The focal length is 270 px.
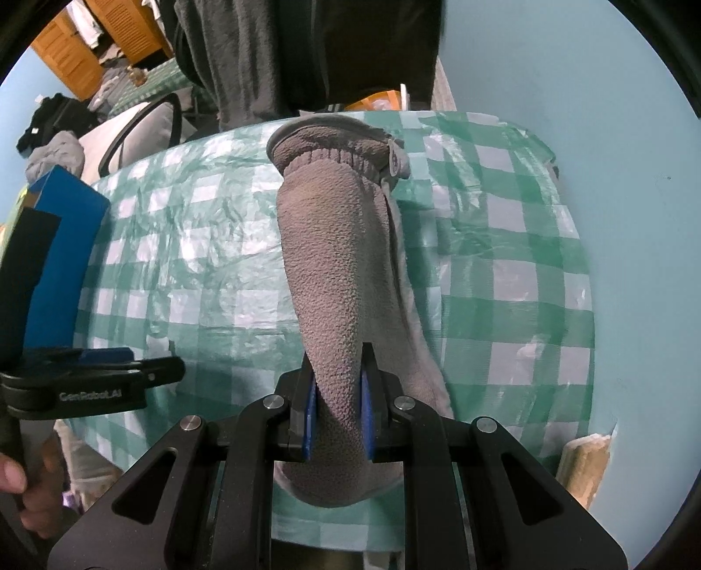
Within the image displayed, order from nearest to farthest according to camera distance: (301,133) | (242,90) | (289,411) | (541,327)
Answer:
(289,411)
(301,133)
(541,327)
(242,90)

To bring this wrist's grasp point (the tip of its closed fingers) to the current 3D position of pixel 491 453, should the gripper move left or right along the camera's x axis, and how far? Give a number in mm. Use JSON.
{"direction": "right", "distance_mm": 38}

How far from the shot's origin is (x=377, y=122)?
0.220 metres

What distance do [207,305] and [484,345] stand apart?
208 mm

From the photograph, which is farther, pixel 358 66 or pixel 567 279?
pixel 358 66

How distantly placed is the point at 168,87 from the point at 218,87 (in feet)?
3.697

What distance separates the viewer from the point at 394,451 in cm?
6.1

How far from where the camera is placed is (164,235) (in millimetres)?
225

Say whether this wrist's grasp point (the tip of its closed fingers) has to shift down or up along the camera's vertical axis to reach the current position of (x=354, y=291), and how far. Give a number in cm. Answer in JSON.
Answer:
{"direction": "up", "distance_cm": 3.3}

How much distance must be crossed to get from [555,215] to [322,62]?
36.4cm

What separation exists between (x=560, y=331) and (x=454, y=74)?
720 millimetres

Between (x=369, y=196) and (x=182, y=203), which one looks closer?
(x=369, y=196)

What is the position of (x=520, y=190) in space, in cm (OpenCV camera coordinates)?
(15.3, -7.9, 18.2)

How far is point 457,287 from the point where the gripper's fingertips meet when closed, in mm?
97

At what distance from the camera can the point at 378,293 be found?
0.128m

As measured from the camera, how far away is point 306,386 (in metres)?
0.085

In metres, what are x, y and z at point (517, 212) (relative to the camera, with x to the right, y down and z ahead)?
(0.143, -0.057, 0.178)

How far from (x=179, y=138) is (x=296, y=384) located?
79.1cm

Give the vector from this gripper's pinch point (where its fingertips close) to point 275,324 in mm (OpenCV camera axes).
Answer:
(-46, -8, 57)

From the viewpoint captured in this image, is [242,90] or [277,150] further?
[242,90]

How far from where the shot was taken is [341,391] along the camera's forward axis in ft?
0.302

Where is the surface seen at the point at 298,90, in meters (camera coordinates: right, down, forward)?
(-0.073, -0.347, 0.391)

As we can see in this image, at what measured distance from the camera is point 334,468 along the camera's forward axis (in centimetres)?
8.5

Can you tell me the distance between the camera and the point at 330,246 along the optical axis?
0.380ft

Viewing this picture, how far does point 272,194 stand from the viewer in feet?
0.704

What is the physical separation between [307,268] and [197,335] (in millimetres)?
136

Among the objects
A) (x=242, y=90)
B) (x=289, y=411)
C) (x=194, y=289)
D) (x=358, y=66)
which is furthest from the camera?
(x=358, y=66)
